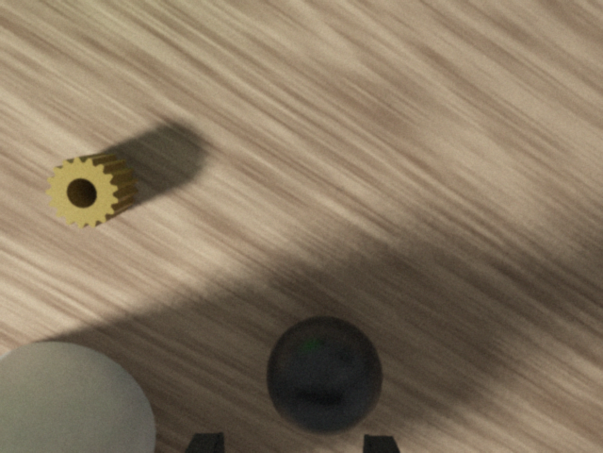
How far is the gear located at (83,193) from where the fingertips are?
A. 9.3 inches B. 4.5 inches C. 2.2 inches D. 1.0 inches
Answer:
B.
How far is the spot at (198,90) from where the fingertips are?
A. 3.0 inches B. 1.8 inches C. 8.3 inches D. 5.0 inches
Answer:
D.
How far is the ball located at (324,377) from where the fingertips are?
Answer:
1.0 inches.
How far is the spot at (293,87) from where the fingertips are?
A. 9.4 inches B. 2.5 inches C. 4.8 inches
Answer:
C.
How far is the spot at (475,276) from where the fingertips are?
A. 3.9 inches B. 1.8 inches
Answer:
A.
